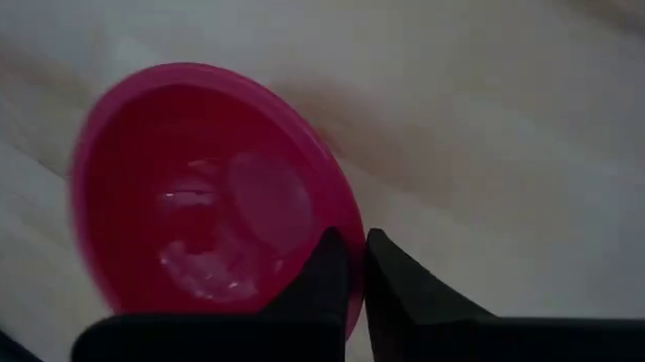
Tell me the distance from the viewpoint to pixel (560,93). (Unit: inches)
4.7
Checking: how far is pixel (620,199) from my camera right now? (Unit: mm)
124
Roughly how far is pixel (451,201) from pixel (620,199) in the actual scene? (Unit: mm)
59
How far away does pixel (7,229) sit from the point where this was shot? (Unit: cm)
22.0
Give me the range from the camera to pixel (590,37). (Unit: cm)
11.4
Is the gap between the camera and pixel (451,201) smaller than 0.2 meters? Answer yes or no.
Yes
